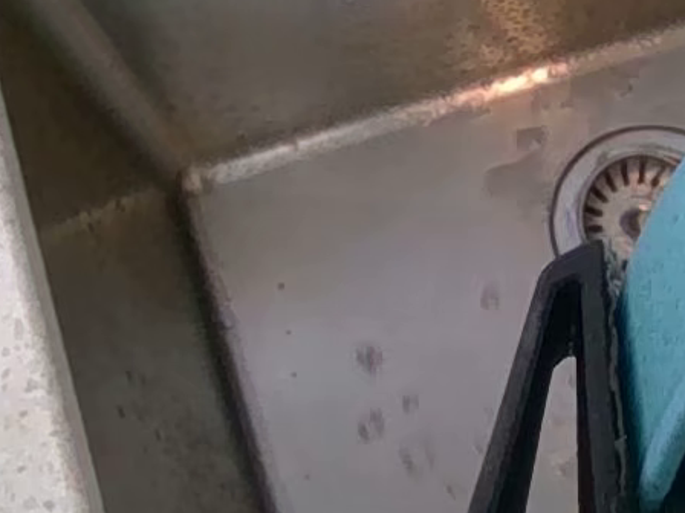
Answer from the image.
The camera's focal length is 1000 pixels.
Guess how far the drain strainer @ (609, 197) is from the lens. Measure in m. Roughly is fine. Approximately 0.51 m.
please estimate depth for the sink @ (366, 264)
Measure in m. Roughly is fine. Approximately 0.51 m.
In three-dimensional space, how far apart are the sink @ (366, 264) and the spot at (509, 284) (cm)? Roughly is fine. Approximately 7 cm.
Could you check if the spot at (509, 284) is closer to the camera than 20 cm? Nope.
